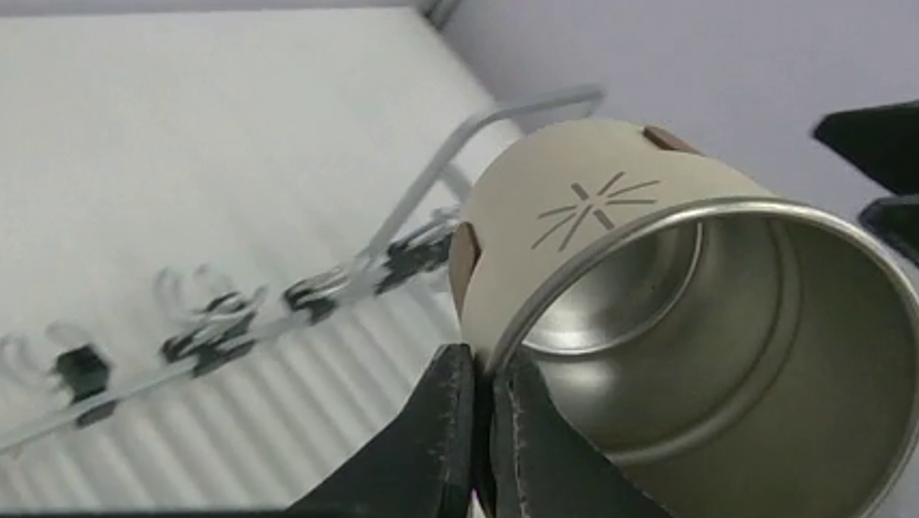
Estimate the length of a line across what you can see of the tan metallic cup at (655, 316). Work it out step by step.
True size ≈ 9.3 cm
Opposite edges: (462, 220), (913, 445)
Size in the image = √((913 - 462)² + (445 - 220)²) = 504 px
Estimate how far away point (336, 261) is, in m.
0.67
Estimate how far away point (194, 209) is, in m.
0.62
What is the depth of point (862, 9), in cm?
77.7
